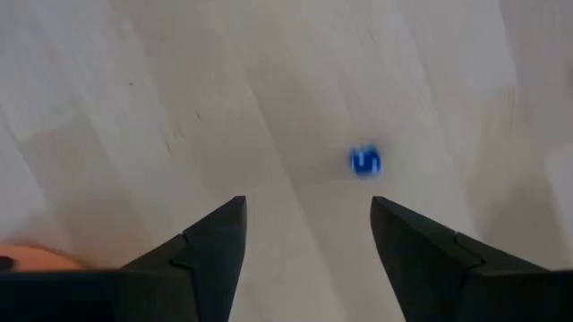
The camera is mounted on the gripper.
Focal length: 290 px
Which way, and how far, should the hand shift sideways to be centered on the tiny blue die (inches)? 1.4 inches right
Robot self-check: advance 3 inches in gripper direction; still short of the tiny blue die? no
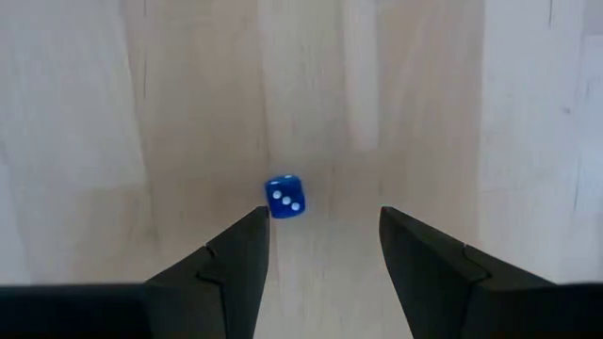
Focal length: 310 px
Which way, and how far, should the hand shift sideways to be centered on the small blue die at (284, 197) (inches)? 0.7 inches left
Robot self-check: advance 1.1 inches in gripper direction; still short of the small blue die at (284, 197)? no
